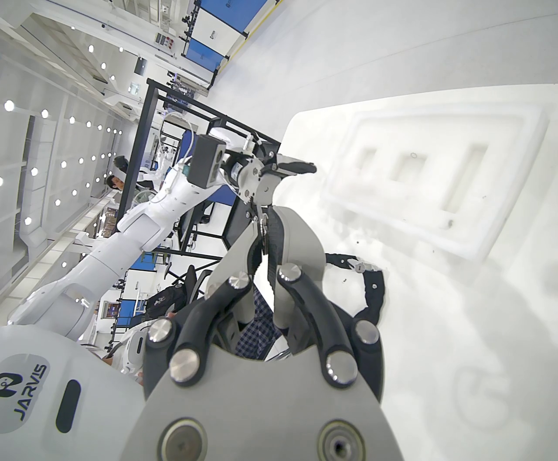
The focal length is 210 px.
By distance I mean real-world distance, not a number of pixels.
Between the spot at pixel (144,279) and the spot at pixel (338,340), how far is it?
491.6 cm or so.
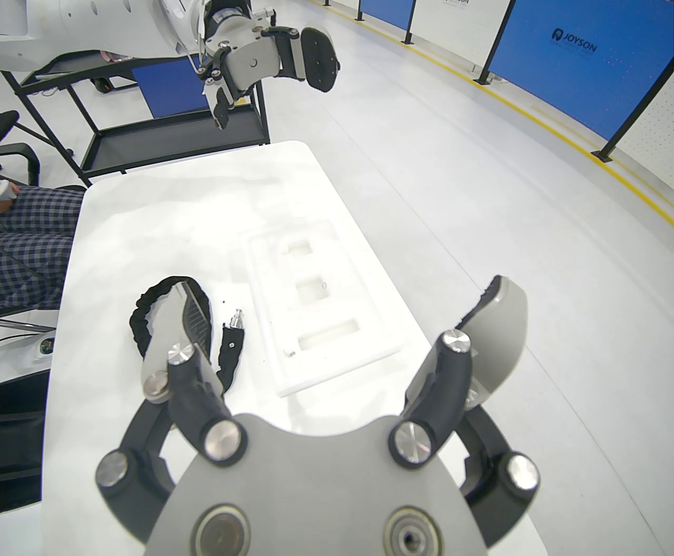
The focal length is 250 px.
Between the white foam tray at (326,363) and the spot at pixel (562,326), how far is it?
128.8 cm or so.
